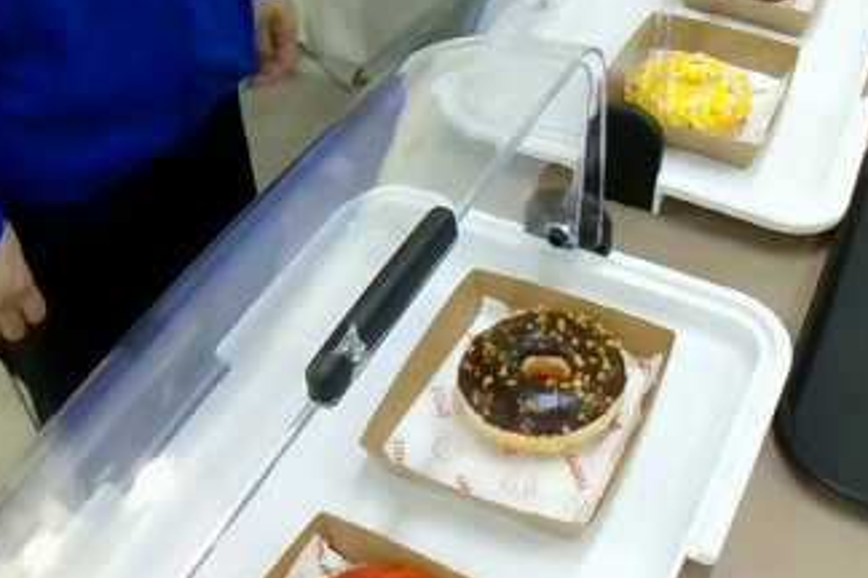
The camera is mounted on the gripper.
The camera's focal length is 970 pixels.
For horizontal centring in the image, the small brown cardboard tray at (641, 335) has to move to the left.
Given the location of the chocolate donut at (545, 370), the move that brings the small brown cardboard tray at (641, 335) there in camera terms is 59 mm left, 19 mm down and 21 mm back.
